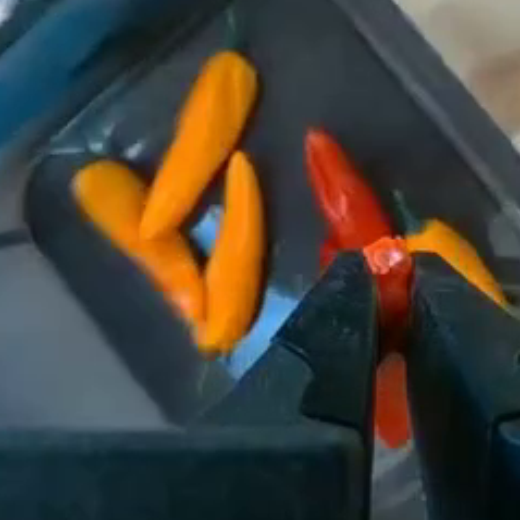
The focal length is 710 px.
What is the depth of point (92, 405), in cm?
21.9
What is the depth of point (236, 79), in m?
0.201
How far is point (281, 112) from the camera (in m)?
0.208
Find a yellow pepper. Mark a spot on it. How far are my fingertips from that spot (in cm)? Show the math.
Where the fingertips would meet: at (389, 290), depth: about 11.0 cm
Yellow pepper: at (109, 190), depth: about 20.2 cm
Ahead = object depth - fingertip depth = 20.2 - 11.0 = 9.2 cm
Right of the fingertips: about -7.2 cm
Down from the fingertips: about -1.2 cm
Distance = sqrt(ahead^2 + right^2 + down^2) = sqrt(9.2^2 + (-7.2)^2 + (-1.2)^2) = 11.7 cm
